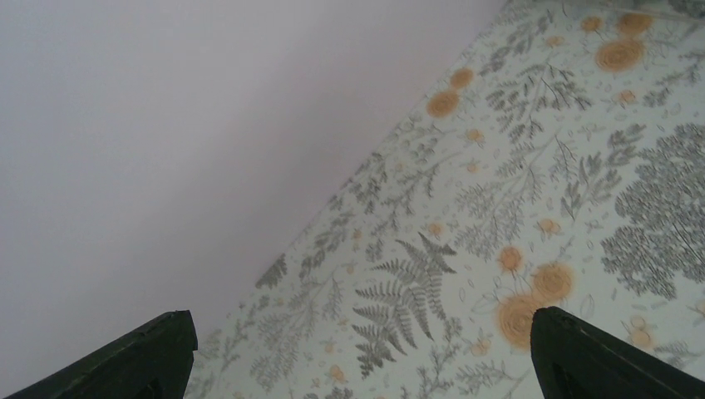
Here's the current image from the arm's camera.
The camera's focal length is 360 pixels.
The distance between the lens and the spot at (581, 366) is 73 millimetres.
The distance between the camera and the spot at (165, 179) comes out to 335 millimetres.
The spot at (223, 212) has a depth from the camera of 394 millimetres.
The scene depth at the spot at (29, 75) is 240 millimetres.
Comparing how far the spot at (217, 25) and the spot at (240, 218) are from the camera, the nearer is the spot at (217, 25).
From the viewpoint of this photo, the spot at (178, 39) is 277 millimetres away.
